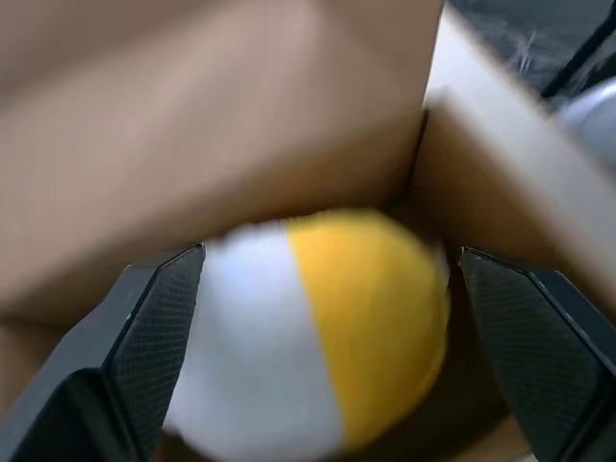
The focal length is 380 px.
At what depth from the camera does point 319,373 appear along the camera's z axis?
0.313 feet

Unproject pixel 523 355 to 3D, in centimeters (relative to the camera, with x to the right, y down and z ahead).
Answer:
(4.2, 2.4, 7.3)

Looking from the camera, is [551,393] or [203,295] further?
[203,295]

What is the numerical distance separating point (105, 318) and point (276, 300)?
4.5 cm

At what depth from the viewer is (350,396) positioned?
95 mm

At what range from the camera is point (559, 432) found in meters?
0.064

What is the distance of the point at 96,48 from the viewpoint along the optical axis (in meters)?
0.125

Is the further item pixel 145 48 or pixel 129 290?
pixel 145 48

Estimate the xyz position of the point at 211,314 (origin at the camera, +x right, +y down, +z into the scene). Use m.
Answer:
(-0.025, 0.022, 0.099)

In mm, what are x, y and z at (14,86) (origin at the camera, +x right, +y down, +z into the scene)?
(-97, -48, 124)

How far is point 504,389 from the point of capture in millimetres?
80

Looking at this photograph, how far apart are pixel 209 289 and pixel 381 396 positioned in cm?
5.2

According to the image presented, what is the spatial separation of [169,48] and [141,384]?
108mm

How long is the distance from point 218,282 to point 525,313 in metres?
0.072

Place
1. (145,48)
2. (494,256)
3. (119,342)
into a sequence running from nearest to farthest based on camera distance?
(119,342)
(494,256)
(145,48)

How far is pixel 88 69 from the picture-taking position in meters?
0.127

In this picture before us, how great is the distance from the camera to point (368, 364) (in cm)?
9.6

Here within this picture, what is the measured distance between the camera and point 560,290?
0.069m

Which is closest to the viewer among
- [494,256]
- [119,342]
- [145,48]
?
[119,342]

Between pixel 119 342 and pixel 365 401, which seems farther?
pixel 365 401

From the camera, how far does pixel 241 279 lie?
102 mm

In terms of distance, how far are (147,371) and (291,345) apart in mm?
39

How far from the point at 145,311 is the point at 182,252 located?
0.024 metres
